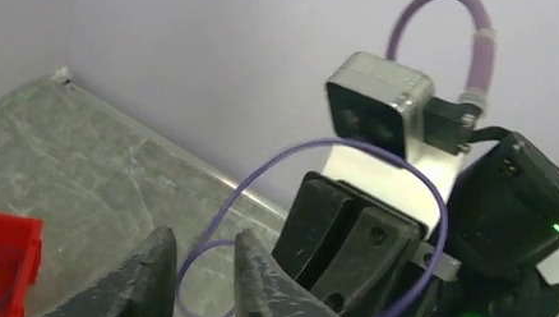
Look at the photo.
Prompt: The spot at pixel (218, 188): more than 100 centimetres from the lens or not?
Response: no

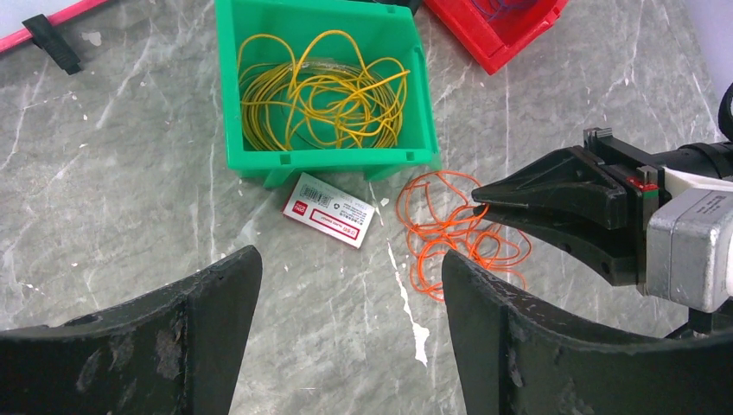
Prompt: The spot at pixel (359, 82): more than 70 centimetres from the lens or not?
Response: no

